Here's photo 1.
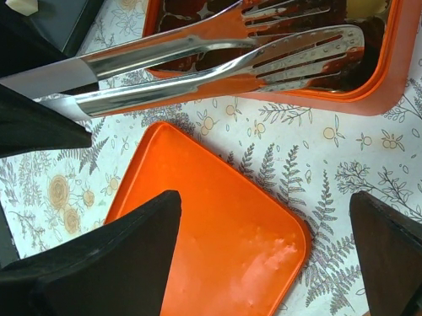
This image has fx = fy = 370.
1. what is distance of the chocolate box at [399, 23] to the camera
6.9 inches or so.
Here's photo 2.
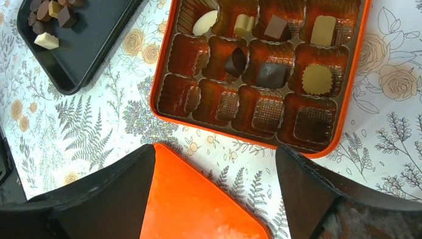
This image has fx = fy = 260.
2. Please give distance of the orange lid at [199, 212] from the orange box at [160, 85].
roughly 5.8 inches
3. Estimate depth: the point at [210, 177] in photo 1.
Around 12.1 inches.
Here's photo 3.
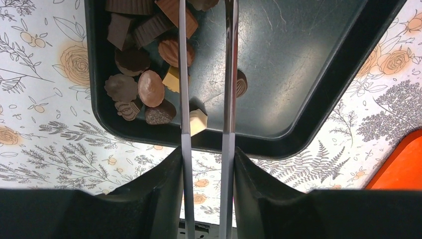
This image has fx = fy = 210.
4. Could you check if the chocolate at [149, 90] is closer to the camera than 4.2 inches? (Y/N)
N
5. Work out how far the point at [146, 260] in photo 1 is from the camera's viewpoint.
Estimated at 4.5 inches.
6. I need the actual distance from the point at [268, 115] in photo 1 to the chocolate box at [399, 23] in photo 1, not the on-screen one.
Roughly 4.8 inches.
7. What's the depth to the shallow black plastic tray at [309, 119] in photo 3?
The camera is 9.8 inches from the shallow black plastic tray at [309, 119] in photo 3.
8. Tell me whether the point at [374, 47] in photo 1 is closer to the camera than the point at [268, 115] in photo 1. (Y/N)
Y
